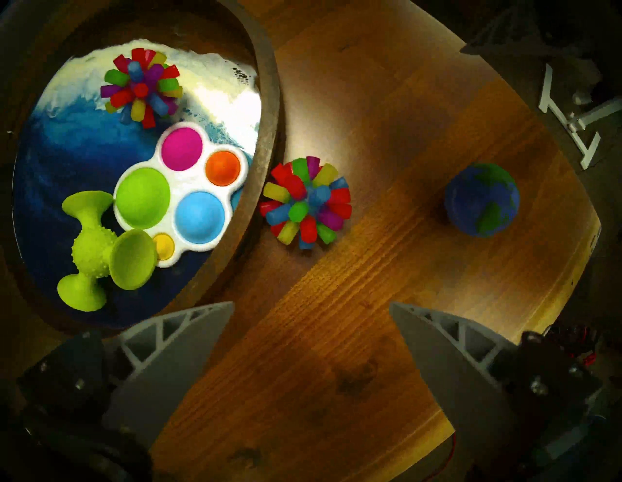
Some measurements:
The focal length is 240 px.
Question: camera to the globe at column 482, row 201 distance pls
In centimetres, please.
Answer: 17.4 centimetres or so.

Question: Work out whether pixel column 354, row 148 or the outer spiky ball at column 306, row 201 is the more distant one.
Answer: Pixel column 354, row 148 is deeper.

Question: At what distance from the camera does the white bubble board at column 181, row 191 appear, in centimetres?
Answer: Looks like 21.1 centimetres.

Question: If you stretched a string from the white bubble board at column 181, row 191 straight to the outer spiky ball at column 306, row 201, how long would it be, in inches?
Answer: About 4.9 inches, straight-line.

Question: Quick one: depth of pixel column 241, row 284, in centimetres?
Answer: Roughly 23.2 centimetres.

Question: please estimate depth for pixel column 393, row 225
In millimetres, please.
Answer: Somewhere near 232 millimetres.

